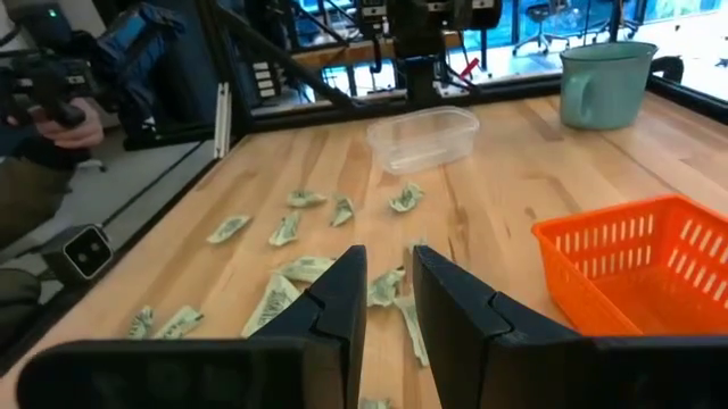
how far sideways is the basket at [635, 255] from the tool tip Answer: About 19.0 centimeters right, I think.
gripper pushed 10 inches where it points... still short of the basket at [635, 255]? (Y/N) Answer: N
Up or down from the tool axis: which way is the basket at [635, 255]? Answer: Move down.
